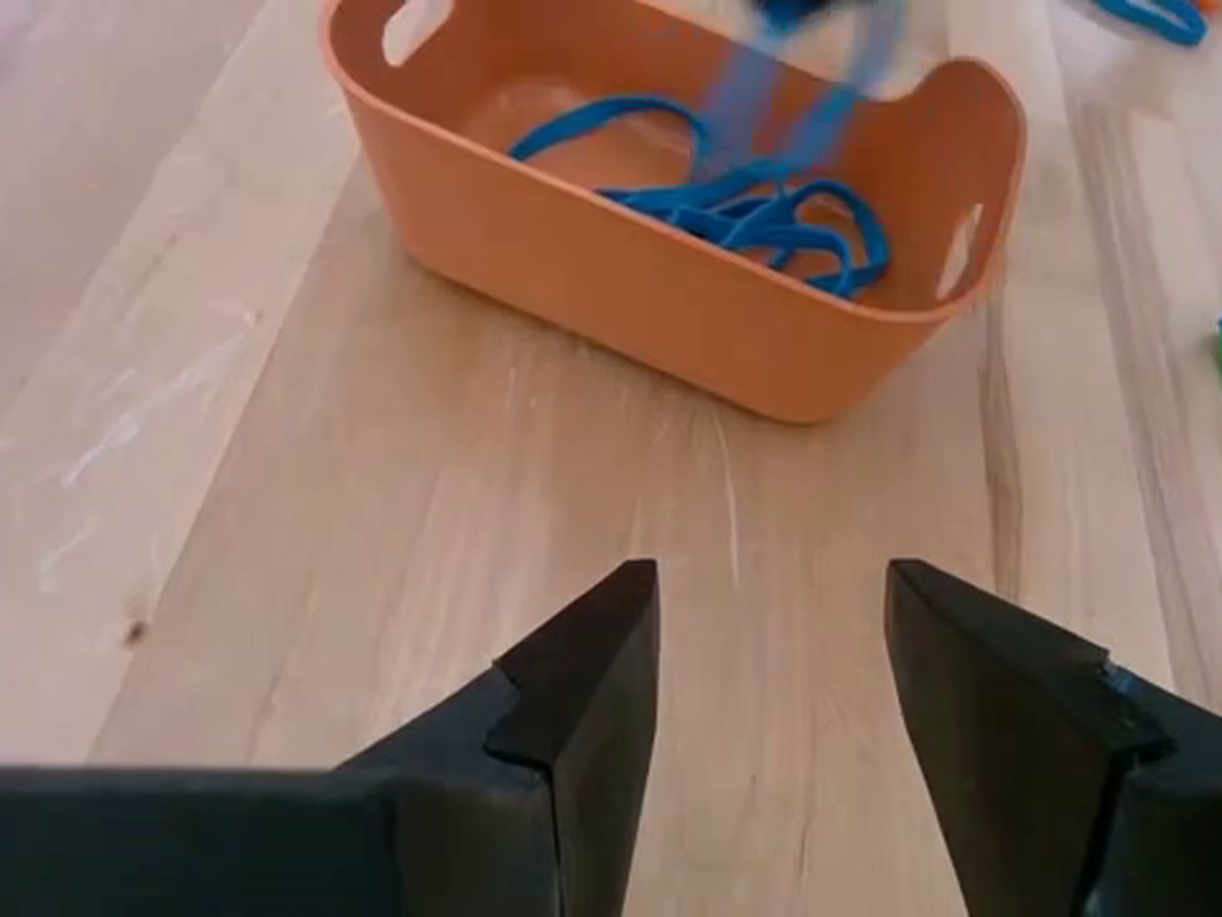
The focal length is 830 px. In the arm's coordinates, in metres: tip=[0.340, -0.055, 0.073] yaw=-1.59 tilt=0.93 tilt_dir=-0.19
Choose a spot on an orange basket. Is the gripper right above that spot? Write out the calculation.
Orange basket: at (668, 243)
Where the gripper would land: (664, 748)
Error right in the picture ≈ -0.013 m
Error up in the picture ≈ 0.084 m
Picture right, in the arm's axes = (cos(yaw), sin(yaw)) = (cos(-1.59), sin(-1.59)) = (-0.019, -1.000)
Picture up, in the arm's axes = (-sin(yaw), cos(yaw)) = (1.000, -0.019)
Move = error right × picture right + error up × picture up = -0.013 × (-0.019, -1.000) + 0.084 × (1.000, -0.019) = (0.084, 0.011) m
Goal = tip + move = (0.340, -0.055) + (0.084, 0.011) = (0.424, -0.044) m
Length of the move = √(0.084² + 0.011²) = 0.085 m
Lined up (within 0.02 m)? 0.085 ≥ 0.02, so no
